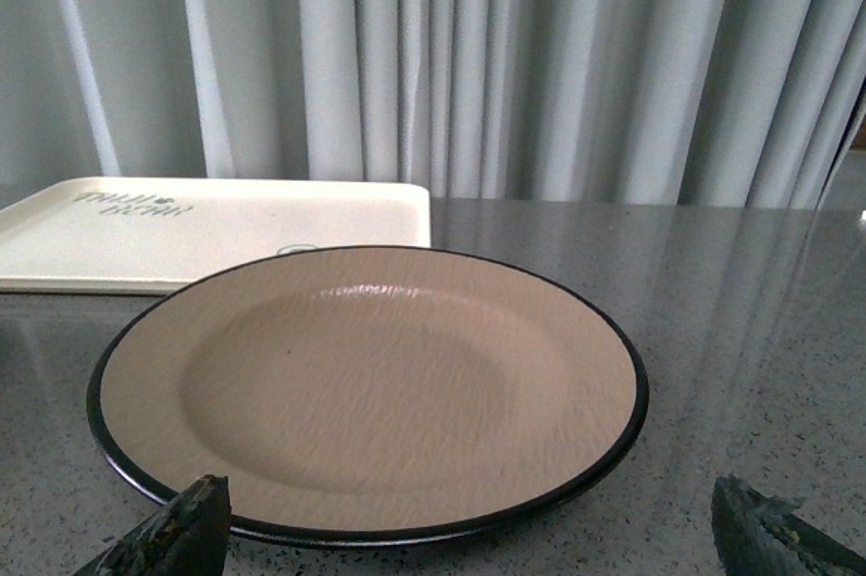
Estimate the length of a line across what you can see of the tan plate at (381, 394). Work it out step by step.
Actual size ≈ 20.7 cm
Edge pixels: (88, 396), (647, 396)
Size in pixels = 647 - 88 = 559 px
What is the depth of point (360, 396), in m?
0.270
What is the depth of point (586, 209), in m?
0.613
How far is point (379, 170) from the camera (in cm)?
63.1
